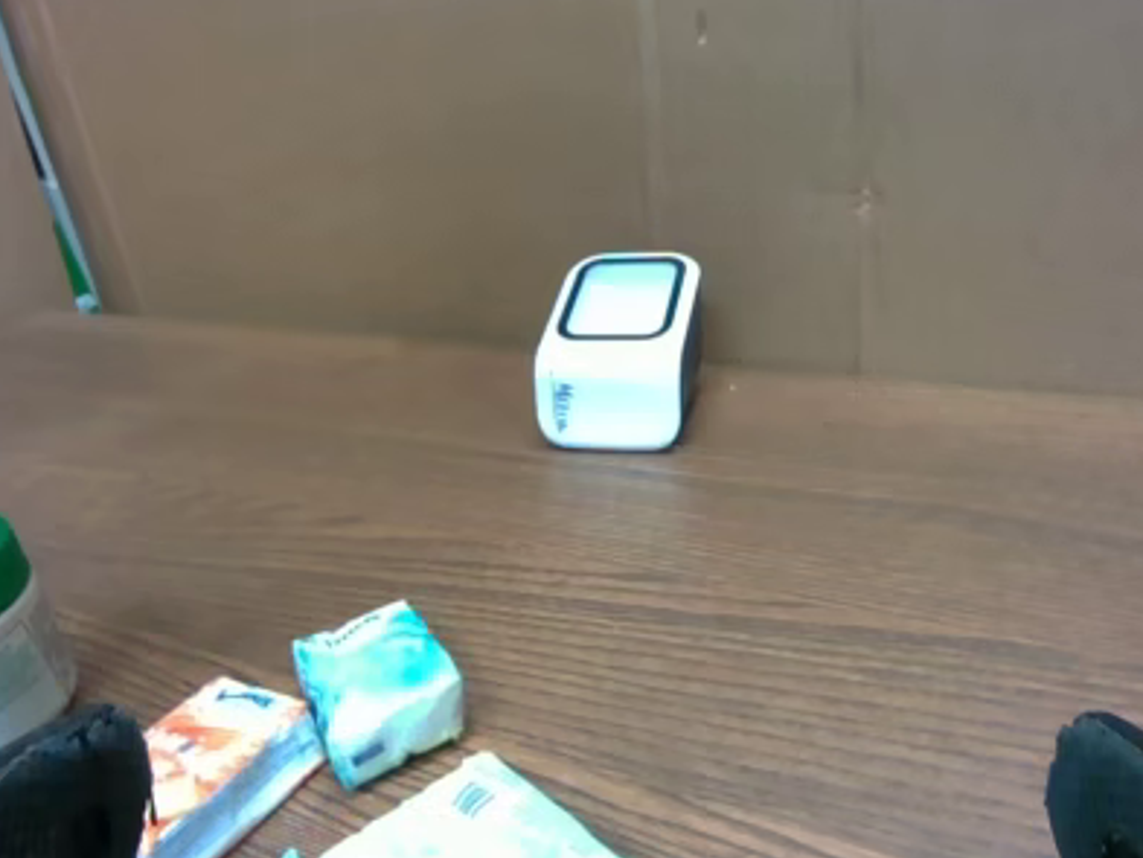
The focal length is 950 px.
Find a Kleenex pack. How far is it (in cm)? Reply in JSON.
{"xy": [376, 673], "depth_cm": 35.4}
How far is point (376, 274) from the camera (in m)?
0.81
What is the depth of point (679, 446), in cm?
56.7
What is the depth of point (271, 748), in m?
0.34
